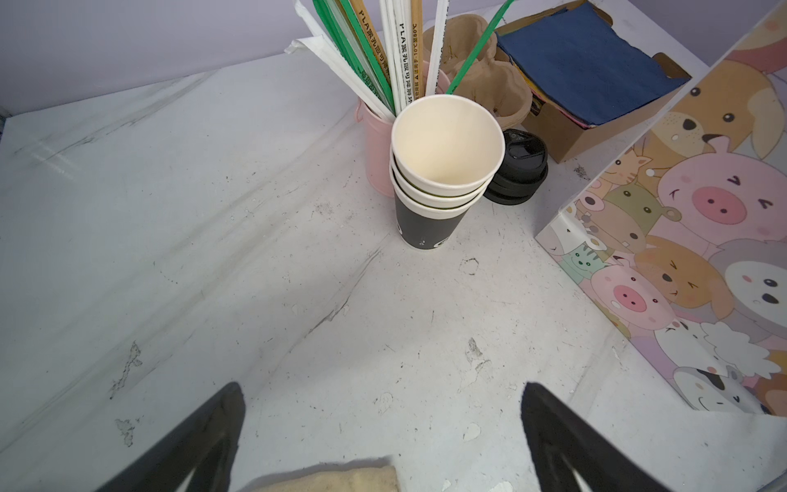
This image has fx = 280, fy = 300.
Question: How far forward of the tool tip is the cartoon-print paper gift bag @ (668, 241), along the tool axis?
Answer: Something like 5.0 in.

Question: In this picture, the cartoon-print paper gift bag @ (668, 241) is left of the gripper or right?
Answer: Right, I think.

